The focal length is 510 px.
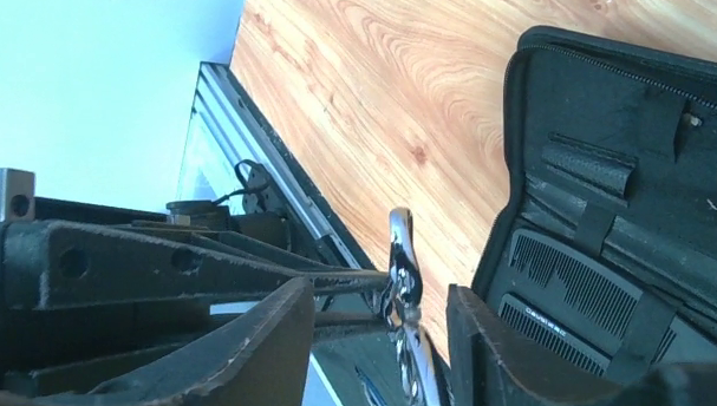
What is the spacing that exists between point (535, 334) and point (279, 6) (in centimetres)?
42.9

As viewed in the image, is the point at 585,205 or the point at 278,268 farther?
the point at 585,205

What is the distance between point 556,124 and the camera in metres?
0.273

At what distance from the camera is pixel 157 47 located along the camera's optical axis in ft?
2.278

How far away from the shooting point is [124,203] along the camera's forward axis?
829 mm

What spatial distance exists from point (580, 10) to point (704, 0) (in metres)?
0.066

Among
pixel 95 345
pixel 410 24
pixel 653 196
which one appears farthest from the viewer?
pixel 410 24

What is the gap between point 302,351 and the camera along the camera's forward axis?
0.452 ft

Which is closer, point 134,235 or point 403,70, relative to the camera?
point 134,235

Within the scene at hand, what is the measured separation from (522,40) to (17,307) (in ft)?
0.789

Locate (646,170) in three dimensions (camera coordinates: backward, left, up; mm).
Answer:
(-237, -141, 16)

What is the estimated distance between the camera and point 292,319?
0.125 metres

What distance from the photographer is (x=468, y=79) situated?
0.358 m

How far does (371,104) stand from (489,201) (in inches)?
5.92

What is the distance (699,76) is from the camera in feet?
0.636

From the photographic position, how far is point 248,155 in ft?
2.080

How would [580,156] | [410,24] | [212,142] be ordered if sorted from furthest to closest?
[212,142] > [410,24] > [580,156]

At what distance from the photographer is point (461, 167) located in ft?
1.210

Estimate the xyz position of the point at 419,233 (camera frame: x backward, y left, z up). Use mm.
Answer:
(-409, -51, -25)

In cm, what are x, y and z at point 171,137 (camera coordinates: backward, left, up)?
(-79.4, 28.0, 9.8)

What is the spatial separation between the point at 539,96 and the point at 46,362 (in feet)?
0.807

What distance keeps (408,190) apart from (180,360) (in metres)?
0.339
